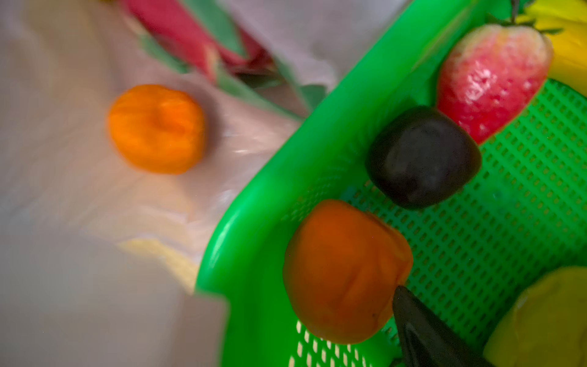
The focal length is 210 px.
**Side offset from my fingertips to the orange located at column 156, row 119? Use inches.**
3.7 inches to the left, roughly.

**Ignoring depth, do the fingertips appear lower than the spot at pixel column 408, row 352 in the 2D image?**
No.

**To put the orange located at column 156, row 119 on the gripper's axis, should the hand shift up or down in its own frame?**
Go up.

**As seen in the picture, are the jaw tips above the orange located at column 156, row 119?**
No.

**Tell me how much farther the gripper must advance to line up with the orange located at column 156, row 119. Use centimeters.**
Close to 7.7 centimeters.

